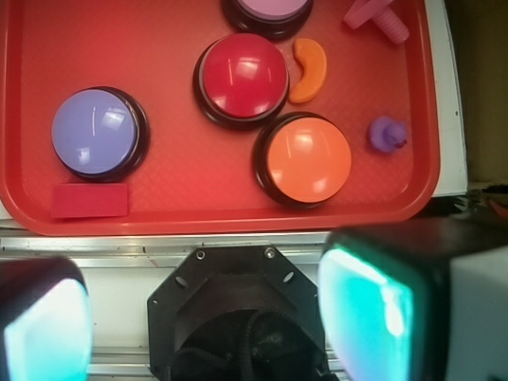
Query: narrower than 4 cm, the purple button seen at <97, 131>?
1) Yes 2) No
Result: 2
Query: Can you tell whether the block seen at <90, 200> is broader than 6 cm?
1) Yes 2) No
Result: 2
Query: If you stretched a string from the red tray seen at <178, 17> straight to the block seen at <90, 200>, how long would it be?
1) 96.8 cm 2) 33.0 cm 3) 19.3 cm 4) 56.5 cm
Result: 3
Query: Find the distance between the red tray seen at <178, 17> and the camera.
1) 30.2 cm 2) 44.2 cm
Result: 1
